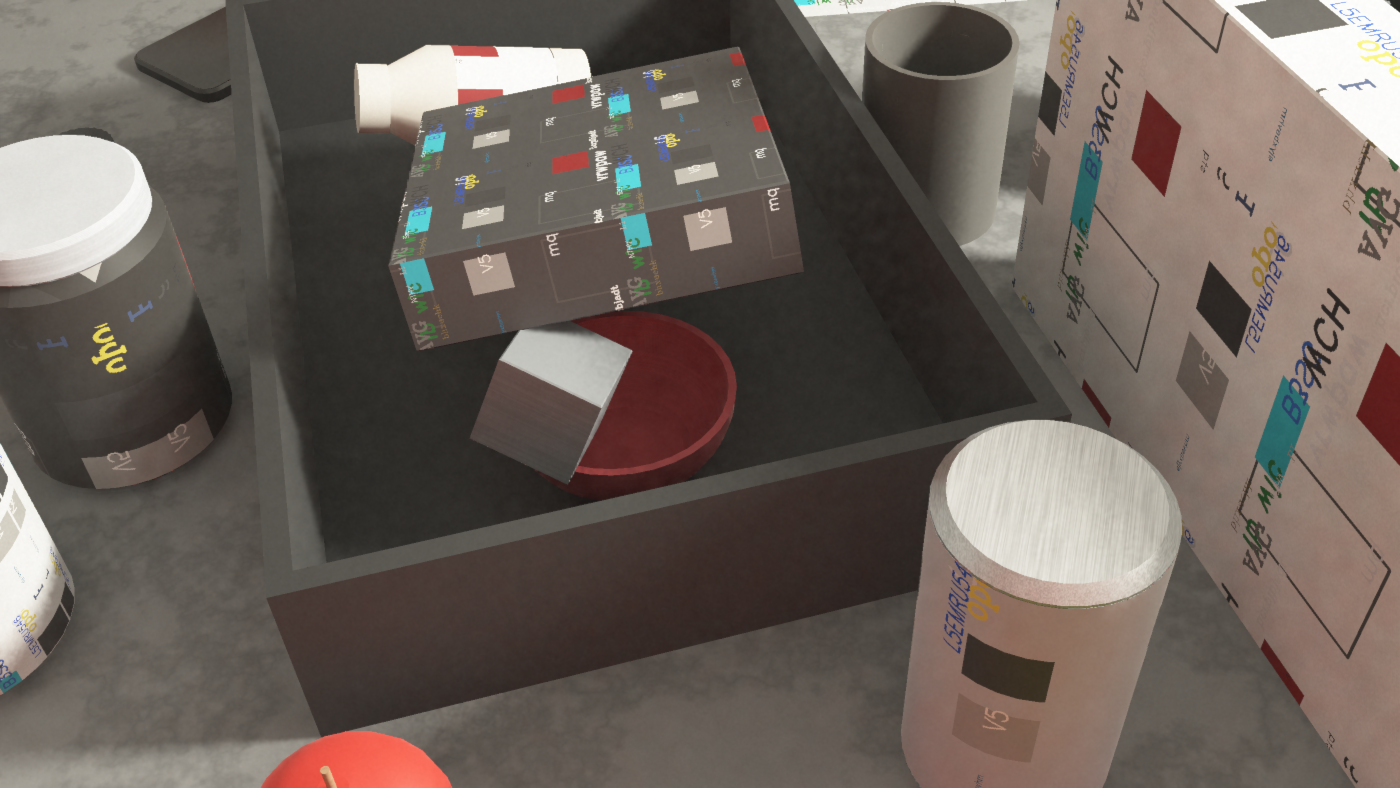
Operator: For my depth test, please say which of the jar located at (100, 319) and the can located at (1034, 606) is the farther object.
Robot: jar
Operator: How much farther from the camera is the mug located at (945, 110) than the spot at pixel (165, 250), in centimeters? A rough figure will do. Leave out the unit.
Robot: 8
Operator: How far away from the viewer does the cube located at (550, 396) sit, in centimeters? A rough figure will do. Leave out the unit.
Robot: 47
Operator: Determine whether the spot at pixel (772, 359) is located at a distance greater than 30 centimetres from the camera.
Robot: yes
